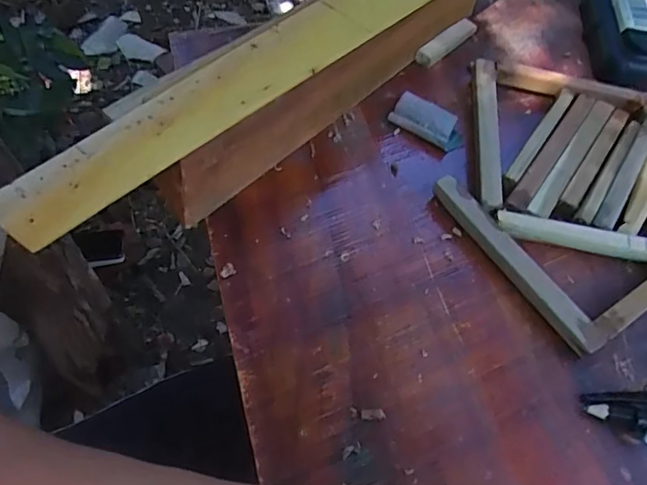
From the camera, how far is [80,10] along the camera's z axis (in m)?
1.78

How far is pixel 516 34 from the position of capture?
0.43 m

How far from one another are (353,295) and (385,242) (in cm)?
3.9

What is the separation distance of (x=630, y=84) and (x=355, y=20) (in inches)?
8.57

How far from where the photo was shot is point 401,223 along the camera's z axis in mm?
310

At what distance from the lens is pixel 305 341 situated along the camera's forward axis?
26.4 cm

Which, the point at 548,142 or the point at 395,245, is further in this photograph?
the point at 548,142

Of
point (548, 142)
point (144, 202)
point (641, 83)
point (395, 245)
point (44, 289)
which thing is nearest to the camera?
point (395, 245)

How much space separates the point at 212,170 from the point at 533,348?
18.9cm

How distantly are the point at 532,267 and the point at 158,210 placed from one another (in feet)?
3.99

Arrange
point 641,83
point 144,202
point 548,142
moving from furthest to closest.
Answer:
point 144,202, point 641,83, point 548,142

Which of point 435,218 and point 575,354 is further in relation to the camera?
point 435,218

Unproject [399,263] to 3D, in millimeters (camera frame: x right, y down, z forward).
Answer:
(42, 12, 294)

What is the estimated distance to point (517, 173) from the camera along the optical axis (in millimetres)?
320

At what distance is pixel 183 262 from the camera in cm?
129.2

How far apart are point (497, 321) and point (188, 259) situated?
1103 millimetres

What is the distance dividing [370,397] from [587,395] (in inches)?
4.21

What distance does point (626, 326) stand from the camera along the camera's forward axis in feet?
0.90

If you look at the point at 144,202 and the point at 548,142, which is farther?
the point at 144,202

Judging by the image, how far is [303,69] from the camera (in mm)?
277

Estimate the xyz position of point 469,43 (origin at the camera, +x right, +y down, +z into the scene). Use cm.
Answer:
(11.4, -15.5, 41.3)

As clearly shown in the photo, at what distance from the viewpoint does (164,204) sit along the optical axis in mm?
1382

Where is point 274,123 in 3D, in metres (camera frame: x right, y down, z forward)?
(-0.027, -0.065, 0.291)
